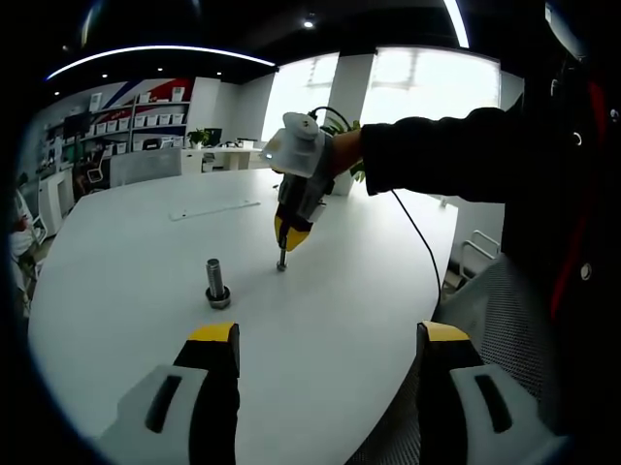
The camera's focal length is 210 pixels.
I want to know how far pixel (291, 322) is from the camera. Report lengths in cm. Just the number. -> 24.6
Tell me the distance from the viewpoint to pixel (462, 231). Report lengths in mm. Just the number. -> 1814
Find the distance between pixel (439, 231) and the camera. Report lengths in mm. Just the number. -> 759
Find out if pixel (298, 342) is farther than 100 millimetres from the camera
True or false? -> true
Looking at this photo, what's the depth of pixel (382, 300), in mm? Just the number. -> 317
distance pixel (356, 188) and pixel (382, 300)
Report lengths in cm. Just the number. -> 96.7
